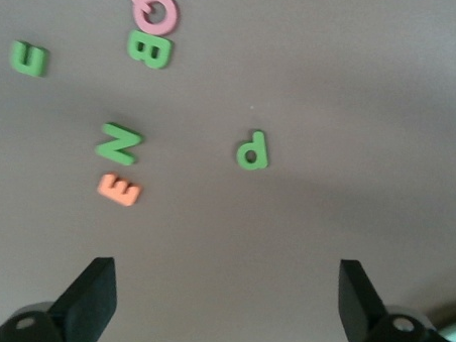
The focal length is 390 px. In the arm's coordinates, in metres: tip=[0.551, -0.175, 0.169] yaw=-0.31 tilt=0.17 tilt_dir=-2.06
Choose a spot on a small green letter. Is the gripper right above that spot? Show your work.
Small green letter: pixel (251, 152)
Where the gripper would land: (245, 155)
Gap right in the picture ~ 0.006 m
Gap up in the picture ~ 0.002 m
Picture right, in the arm's axes = (cos(yaw), sin(yaw)) = (cos(-0.31), sin(-0.31)) = (0.952, -0.305)
Picture up, in the arm's axes = (-sin(yaw), cos(yaw)) = (0.305, 0.952)
Move = gap right * picture right + gap up * picture up = 0.006 * (0.952, -0.305) + 0.002 * (0.305, 0.952) = (0.006, 0.000) m
New position = tip + move = (0.551, -0.175) + (0.006, 0.000) = (0.557, -0.175) m
Length of the move = sqrt(0.006**2 + 0.000**2) = 0.006 m
Lined up (within 0.02 m)? 0.006 < 0.02, so yes
